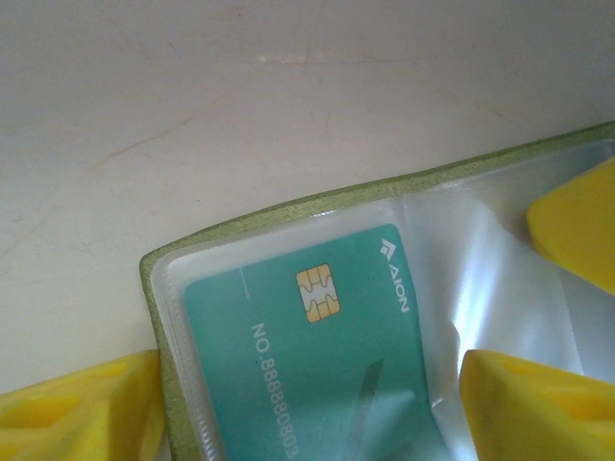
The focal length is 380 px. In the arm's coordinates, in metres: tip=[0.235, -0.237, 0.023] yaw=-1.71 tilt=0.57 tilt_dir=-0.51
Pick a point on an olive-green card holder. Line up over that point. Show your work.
Olive-green card holder: at (288, 206)
Where the gripper would land: (314, 370)
Error right in the image ≈ -0.005 m
Error up in the image ≈ 0.042 m
Image right, in the arm's axes = (cos(yaw), sin(yaw)) = (cos(-1.71), sin(-1.71)) = (-0.139, -0.990)
Image up, in the arm's axes = (-sin(yaw), cos(yaw)) = (0.990, -0.139)
Move = error right · image right + error up · image up = -0.005 · (-0.139, -0.990) + 0.042 · (0.990, -0.139) = (0.042, -0.001) m
Goal = tip + move = (0.235, -0.237) + (0.042, -0.001) = (0.277, -0.238) m
Distance to move = √(0.042² + (-0.001)²) = 0.042 m
Lined up to begin with (within 0.02 m)? 0.042 ≥ 0.02, so no
